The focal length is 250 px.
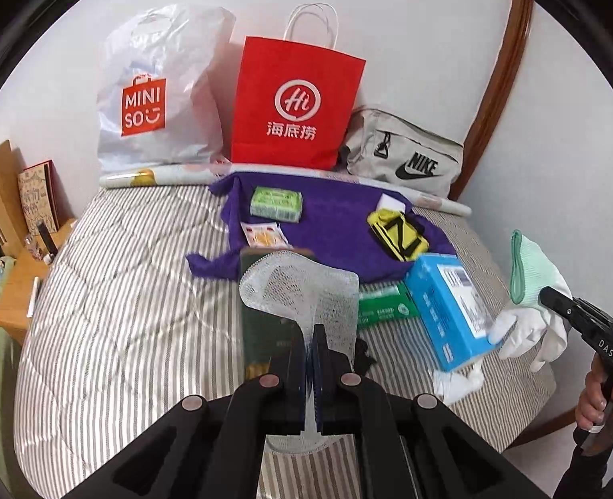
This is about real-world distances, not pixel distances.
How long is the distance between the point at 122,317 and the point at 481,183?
3.117 feet

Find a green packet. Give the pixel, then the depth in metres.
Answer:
(385, 307), 0.301 metres

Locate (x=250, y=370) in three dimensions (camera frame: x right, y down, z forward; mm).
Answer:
(-43, 91, 167)

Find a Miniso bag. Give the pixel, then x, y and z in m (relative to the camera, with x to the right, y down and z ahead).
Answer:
(159, 91), at (-0.230, -0.256, 0.277)

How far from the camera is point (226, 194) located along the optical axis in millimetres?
395

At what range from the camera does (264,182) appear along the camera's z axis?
401mm

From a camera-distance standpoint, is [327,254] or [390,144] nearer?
[327,254]

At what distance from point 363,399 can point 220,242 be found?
295 millimetres

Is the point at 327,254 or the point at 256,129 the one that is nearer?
the point at 327,254

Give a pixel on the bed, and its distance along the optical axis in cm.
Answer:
[123, 303], 21.8 cm

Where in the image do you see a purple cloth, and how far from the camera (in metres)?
(335, 227), 0.393 metres

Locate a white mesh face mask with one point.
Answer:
(307, 289)

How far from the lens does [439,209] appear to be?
558mm

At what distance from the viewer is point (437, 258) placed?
1.019ft

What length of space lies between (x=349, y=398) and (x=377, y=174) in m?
0.52

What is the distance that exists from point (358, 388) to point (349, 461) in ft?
0.57

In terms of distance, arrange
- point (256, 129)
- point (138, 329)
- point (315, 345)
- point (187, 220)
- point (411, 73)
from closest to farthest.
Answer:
point (315, 345) → point (138, 329) → point (187, 220) → point (256, 129) → point (411, 73)

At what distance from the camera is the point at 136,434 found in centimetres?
13.0

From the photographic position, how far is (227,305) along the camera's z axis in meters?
0.26

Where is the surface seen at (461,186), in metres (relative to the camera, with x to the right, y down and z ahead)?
(0.543, -0.232, 0.725)

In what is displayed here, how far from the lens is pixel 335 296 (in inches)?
5.49

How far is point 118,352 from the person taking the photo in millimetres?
179

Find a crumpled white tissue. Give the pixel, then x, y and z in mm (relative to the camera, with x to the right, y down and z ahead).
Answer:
(457, 381), at (186, 158, 227)
